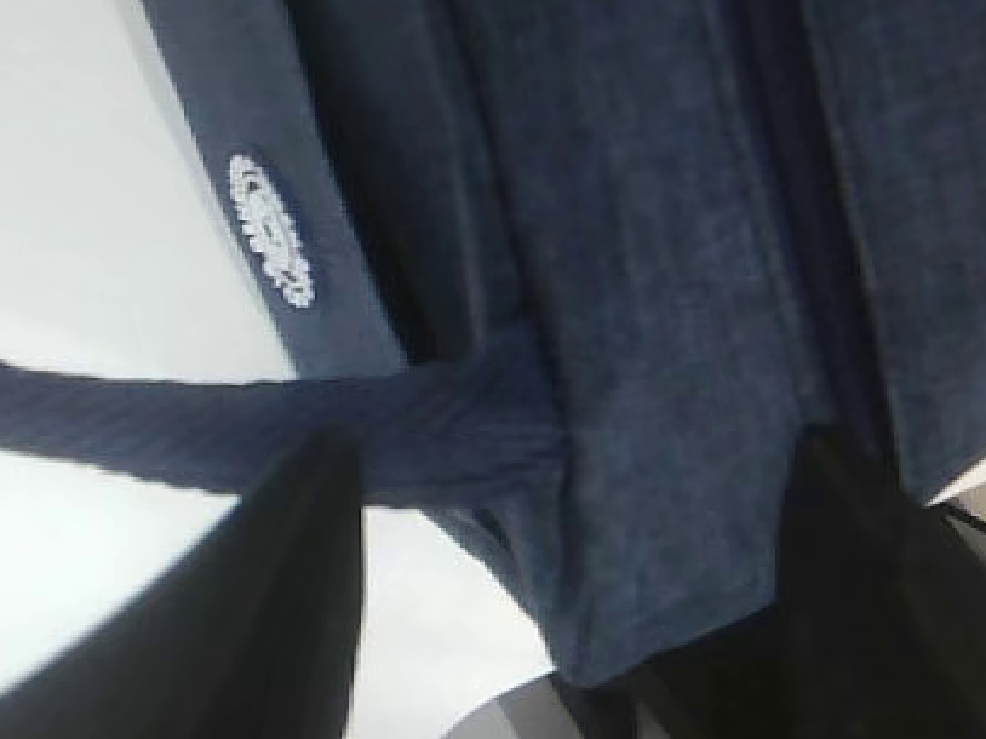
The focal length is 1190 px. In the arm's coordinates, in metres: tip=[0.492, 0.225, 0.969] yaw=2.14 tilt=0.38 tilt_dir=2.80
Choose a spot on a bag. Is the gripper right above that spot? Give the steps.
Bag: at (706, 117)
Where the gripper would land: (549, 510)
Gap right in the picture ≈ 0.022 m
Gap up in the picture ≈ 0.042 m
Picture right, in the arm's axes = (cos(yaw), sin(yaw)) = (cos(2.14), sin(2.14)) = (-0.539, 0.842)
Picture up, in the arm's axes = (-sin(yaw), cos(yaw)) = (-0.842, -0.539)
Move = gap right × picture right + gap up × picture up = 0.022 × (-0.539, 0.842) + 0.042 × (-0.842, -0.539) = (-0.047, -0.004) m
New position = tip + move = (0.492, 0.225) + (-0.047, -0.004) = (0.445, 0.221) m
Length of the move = √((-0.047)² + (-0.004)²) = 0.047 m
Lined up (within 0.02 m)? 0.047 ≥ 0.02, so no
